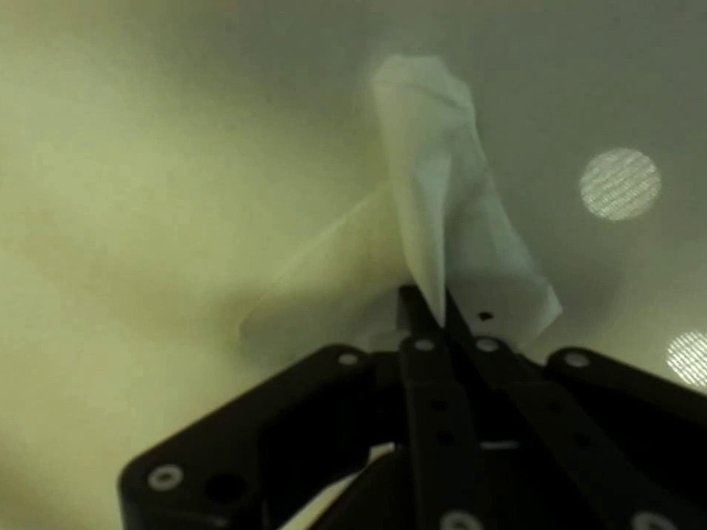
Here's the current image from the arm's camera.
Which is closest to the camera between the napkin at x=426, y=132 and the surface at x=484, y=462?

The surface at x=484, y=462.

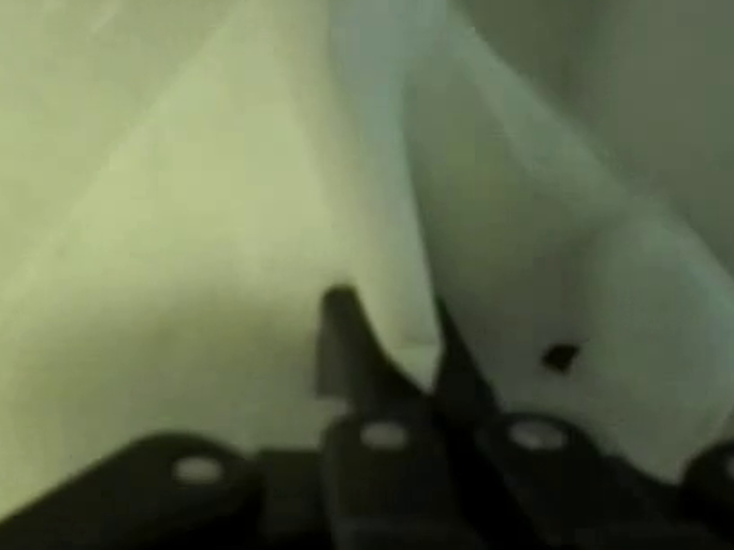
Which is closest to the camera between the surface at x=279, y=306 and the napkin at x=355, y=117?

The napkin at x=355, y=117.

